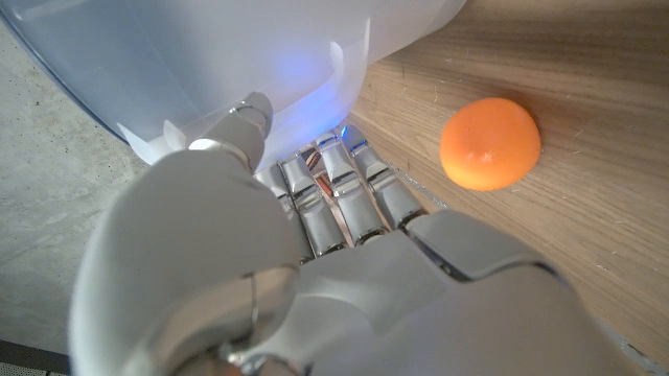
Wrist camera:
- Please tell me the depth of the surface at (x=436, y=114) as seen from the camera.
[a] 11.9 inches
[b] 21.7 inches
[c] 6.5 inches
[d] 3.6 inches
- a
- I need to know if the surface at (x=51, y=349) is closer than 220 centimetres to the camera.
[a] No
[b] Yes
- b
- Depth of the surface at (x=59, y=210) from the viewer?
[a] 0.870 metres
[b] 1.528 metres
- a
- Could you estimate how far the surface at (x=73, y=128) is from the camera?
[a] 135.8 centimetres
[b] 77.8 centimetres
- b
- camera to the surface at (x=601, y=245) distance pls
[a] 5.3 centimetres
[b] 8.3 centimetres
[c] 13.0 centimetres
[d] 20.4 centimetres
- d
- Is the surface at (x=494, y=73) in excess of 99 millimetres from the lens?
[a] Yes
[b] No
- a
